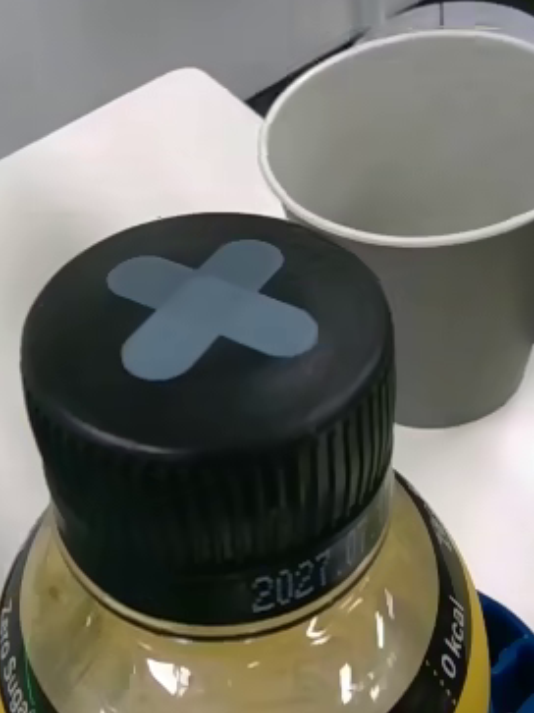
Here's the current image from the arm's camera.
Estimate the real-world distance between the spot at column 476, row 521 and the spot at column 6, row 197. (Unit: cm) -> They're about 64.2 cm apart.
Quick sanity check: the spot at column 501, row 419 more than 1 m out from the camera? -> Nope
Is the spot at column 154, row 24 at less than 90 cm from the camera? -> Nope
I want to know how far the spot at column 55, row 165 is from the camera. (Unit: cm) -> About 91.7 cm.
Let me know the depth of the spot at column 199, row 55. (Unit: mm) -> Estimated at 2013 mm.
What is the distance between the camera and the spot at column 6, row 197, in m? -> Estimated at 0.894 m.
